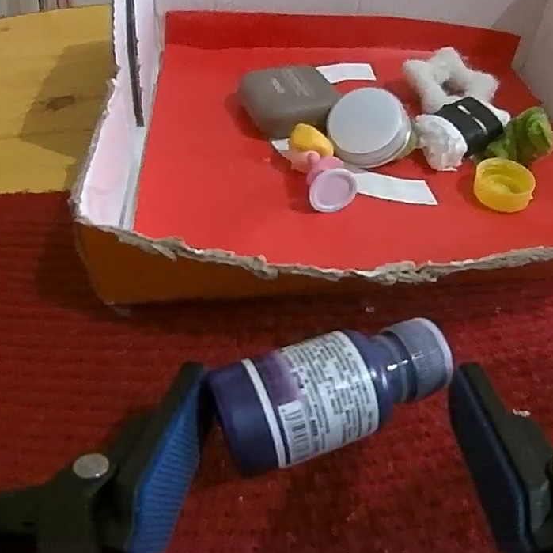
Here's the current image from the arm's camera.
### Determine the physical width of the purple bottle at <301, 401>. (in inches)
About 1.0 in

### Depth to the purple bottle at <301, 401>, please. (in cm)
About 10.0 cm

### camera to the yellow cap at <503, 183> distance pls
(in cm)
About 23.6 cm

